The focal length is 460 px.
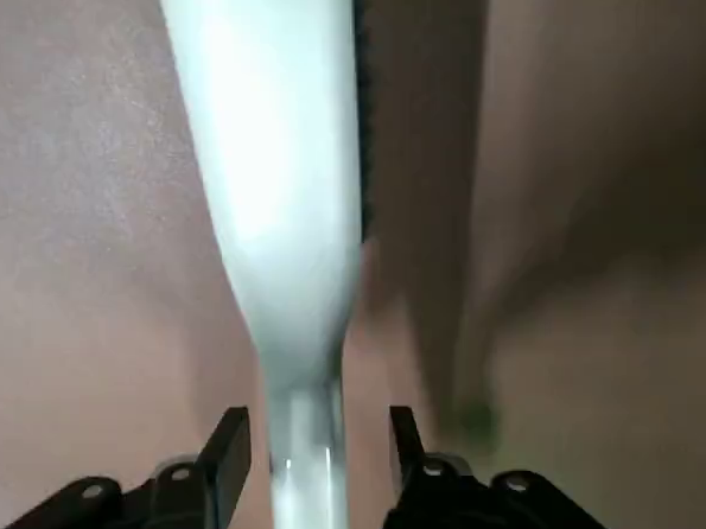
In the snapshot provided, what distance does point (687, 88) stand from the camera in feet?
0.451

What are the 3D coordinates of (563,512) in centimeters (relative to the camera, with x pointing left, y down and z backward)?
(-4.1, 4.9, -9.0)

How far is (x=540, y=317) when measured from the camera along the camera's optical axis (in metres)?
0.180

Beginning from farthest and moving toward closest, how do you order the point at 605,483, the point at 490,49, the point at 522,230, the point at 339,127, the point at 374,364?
the point at 605,483 → the point at 374,364 → the point at 522,230 → the point at 490,49 → the point at 339,127

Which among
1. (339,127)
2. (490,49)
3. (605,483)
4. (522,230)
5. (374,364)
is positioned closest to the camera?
(339,127)

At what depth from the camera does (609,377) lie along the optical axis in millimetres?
191

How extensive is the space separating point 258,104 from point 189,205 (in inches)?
3.15

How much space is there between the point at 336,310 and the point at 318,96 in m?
0.056

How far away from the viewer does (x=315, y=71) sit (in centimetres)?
10.4

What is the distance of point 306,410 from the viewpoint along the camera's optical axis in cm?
13.4

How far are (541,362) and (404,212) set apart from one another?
0.290ft

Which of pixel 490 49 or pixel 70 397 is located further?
pixel 70 397

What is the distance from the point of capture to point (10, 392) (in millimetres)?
231

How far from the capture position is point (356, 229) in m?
0.127

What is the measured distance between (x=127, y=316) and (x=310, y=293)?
11.8cm

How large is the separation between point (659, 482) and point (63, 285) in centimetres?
28.6

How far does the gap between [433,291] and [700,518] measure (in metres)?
0.186

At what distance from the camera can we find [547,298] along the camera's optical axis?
0.176 meters

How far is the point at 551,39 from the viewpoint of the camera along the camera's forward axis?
134 millimetres

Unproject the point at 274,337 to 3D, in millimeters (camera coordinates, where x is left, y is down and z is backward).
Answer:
(22, 20, -127)

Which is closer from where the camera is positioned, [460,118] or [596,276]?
[460,118]

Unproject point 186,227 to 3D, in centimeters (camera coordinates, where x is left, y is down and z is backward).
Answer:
(6.4, -1.4, -17.5)

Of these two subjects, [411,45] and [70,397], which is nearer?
[411,45]
